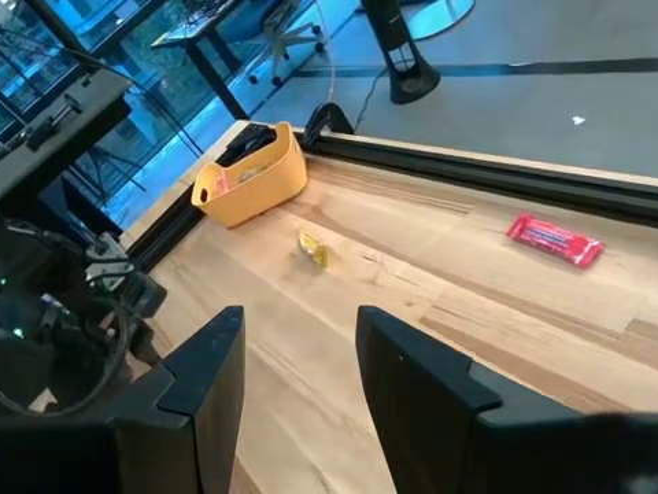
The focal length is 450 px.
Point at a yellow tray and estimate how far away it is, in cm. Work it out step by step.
Location: (254, 194)
Endpoints: (201, 208), (301, 151)
Apparent span = sqrt((301 - 201)**2 + (208 - 151)**2) = 115 px
True span ~ 14.7 cm
Depth = focal length * true span / apparent span = 450 * 14.7 / 115 = 57.5 cm
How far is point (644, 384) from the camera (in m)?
0.250
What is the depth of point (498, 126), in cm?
172.0
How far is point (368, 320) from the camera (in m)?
0.097
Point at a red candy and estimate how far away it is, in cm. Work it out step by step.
Location: (532, 232)
Endpoints: (513, 225), (595, 256)
Apparent span = sqrt((595 - 513)**2 + (256 - 225)**2) = 88 px
True span ~ 6.1 cm
Depth = focal length * true span / apparent span = 450 * 6.1 / 88 = 31.2 cm
